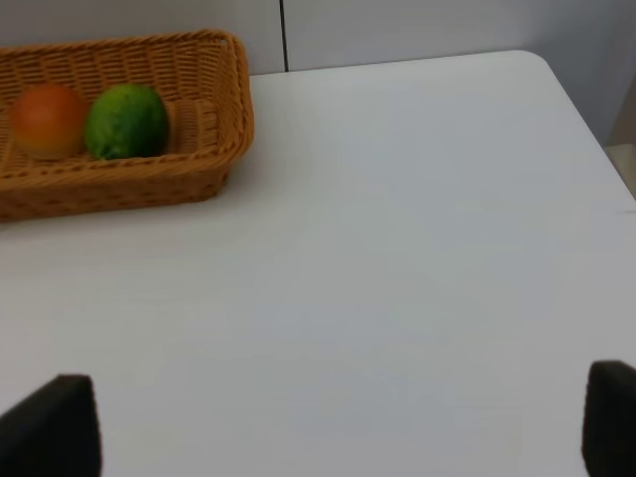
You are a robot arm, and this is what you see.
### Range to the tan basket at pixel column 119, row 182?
Around 46.7 centimetres.

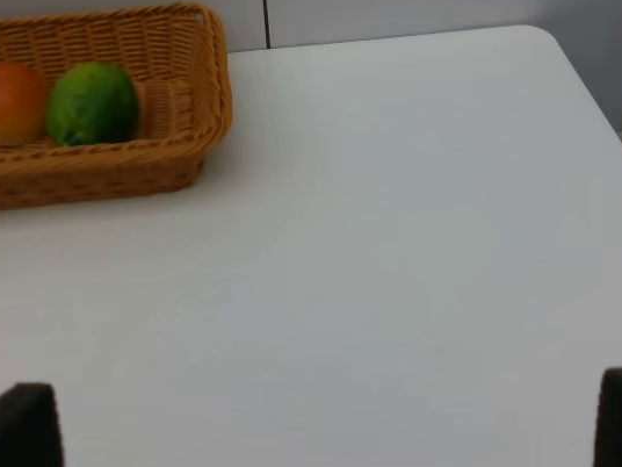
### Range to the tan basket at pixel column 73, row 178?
Around 48.4 centimetres.

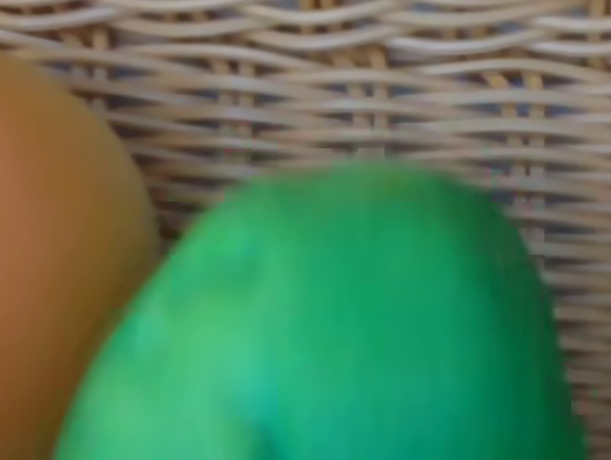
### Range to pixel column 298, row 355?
Around 9.9 centimetres.

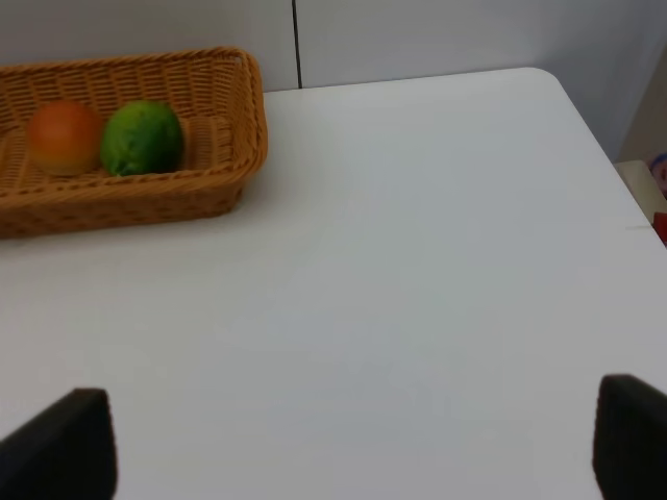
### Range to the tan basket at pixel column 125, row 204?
Around 48.5 centimetres.

